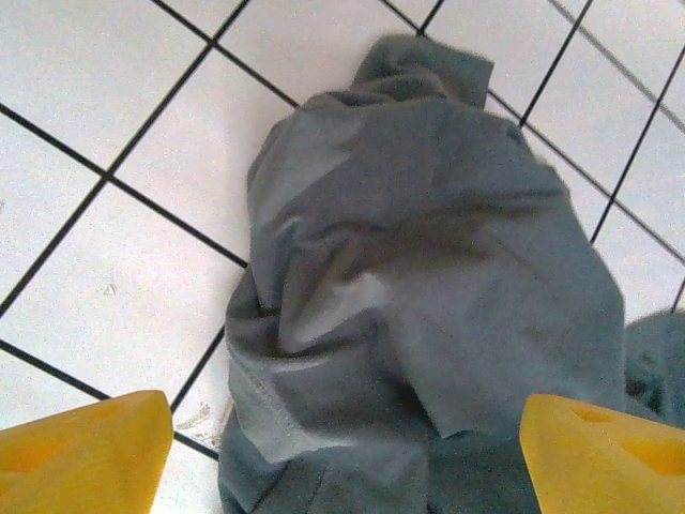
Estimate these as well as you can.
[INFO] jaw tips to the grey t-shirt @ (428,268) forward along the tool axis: 0.120m.
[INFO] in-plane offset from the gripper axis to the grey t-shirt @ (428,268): Right 0.042m, down 0.026m.
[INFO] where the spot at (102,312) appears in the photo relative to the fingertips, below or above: Above.
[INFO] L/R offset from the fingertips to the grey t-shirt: Right 0.042m.
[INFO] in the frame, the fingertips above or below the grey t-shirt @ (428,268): Below.
